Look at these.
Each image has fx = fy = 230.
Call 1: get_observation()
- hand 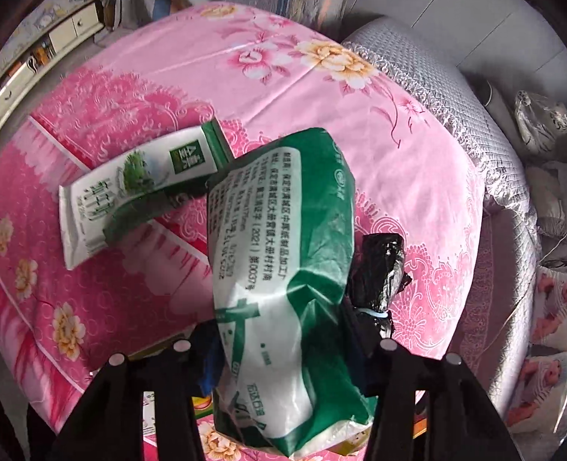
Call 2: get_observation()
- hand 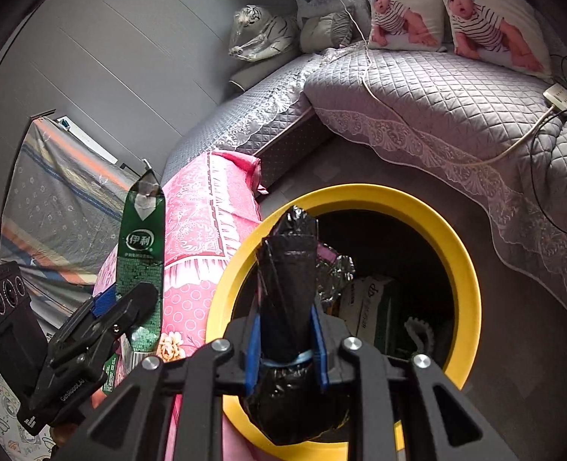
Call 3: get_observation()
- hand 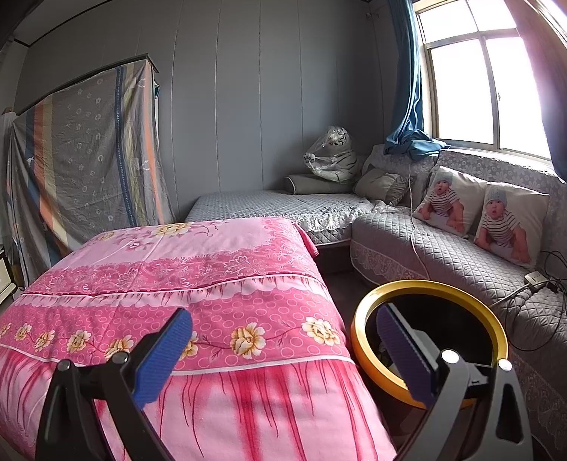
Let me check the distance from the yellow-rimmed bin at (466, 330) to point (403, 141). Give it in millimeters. 1698 millimetres
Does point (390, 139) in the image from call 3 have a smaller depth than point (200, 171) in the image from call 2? No
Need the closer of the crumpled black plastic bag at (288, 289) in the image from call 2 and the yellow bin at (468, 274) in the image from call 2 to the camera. The crumpled black plastic bag
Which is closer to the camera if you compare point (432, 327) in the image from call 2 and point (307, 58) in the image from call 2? Point (432, 327) in the image from call 2
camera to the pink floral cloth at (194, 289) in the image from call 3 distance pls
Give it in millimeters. 353 millimetres
